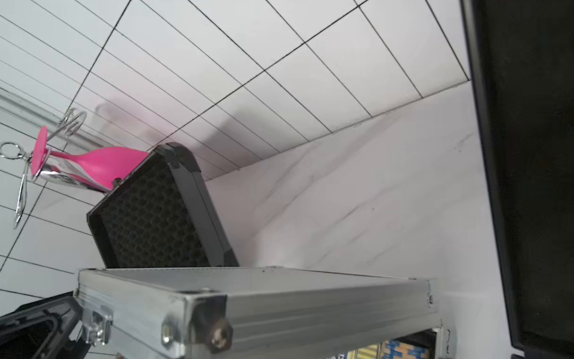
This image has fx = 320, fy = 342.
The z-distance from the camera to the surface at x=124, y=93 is 571 mm.
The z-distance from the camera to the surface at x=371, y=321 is 169 mm.
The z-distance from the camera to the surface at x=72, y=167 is 575 mm.
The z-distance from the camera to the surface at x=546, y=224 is 153 mm.
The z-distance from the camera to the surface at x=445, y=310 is 267 mm.
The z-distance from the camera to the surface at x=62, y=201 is 722 mm.
